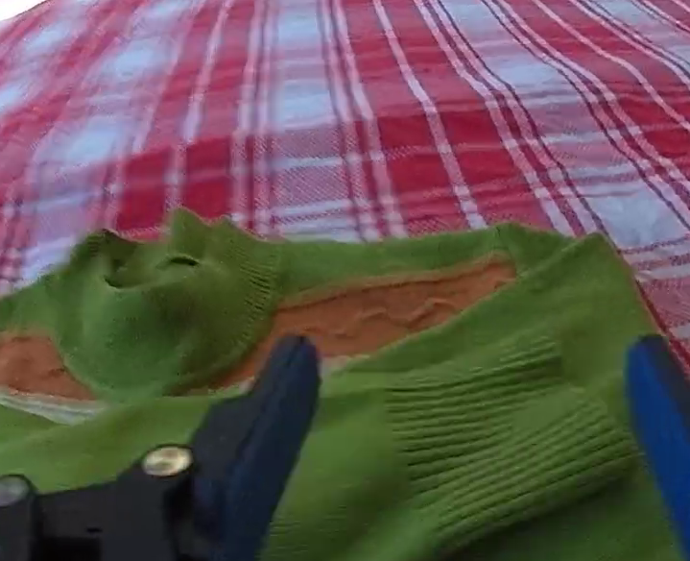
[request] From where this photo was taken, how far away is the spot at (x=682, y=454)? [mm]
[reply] approx. 76 mm
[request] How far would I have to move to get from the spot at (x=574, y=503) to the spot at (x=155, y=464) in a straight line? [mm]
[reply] approx. 121 mm
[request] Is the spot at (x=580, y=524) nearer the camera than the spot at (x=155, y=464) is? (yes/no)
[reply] no
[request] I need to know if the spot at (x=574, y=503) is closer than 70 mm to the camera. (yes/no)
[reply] no
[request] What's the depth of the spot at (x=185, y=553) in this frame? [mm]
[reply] approx. 68 mm
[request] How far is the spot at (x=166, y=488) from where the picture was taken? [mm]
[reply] approx. 75 mm
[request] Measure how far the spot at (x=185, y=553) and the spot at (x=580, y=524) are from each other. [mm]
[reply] approx. 125 mm
